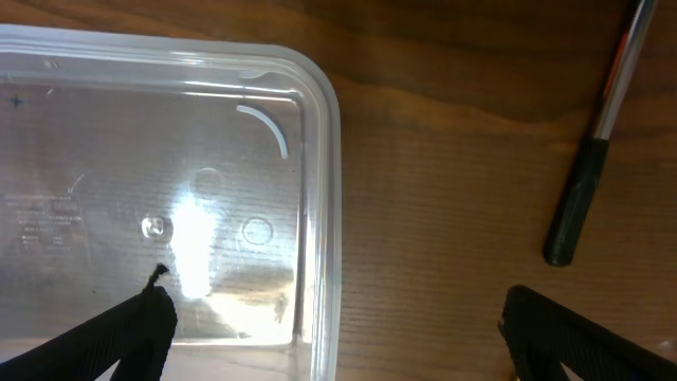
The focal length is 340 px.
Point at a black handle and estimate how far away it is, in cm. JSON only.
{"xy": [586, 170], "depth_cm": 20.5}
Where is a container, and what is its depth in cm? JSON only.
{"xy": [170, 139], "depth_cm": 19.3}
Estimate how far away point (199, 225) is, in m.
0.206
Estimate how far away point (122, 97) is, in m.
0.185
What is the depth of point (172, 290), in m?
0.215
